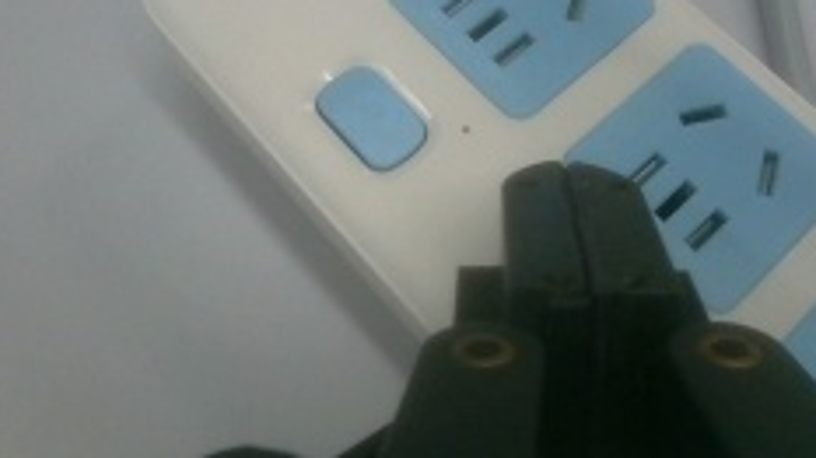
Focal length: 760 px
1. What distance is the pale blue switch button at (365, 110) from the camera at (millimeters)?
Its depth is about 121 mm.
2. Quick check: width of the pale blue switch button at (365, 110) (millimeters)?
About 12 mm.
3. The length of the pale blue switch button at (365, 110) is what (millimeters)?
I make the pale blue switch button at (365, 110) about 18 mm.
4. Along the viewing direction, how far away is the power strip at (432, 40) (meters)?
Maybe 0.13 m.
